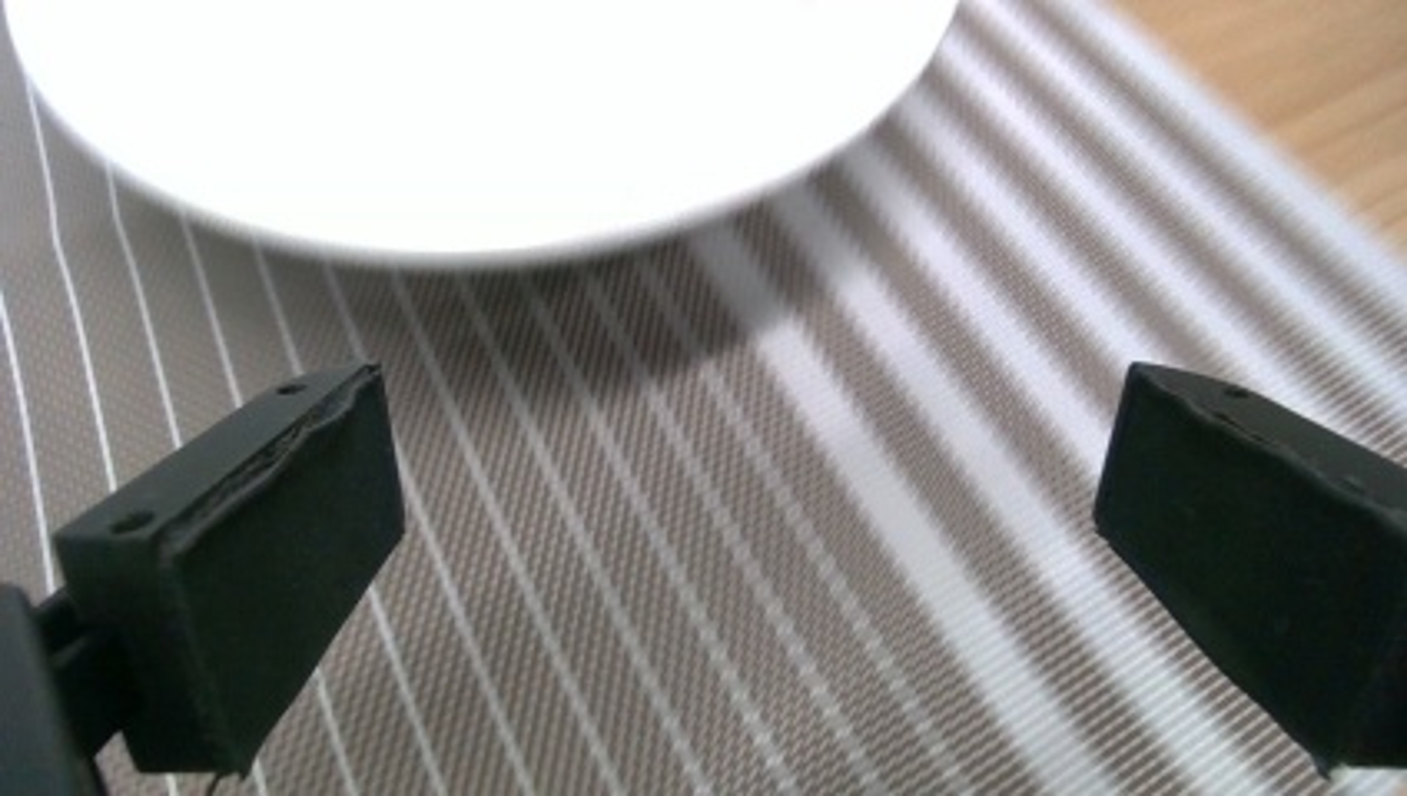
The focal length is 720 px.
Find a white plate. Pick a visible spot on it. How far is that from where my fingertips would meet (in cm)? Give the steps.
Where the fingertips would meet: at (768, 411), depth: about 11.2 cm
White plate: at (482, 114), depth: about 17.8 cm
Ahead = object depth - fingertip depth = 17.8 - 11.2 = 6.6 cm
Right of the fingertips: about -6.5 cm
Down from the fingertips: about -7.2 cm
Total distance = sqrt(ahead^2 + right^2 + down^2) = sqrt(6.6^2 + (-6.5)^2 + (-7.2)^2) = 11.7 cm
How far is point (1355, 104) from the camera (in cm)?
19.6
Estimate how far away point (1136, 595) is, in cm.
13.6
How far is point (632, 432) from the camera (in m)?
0.15
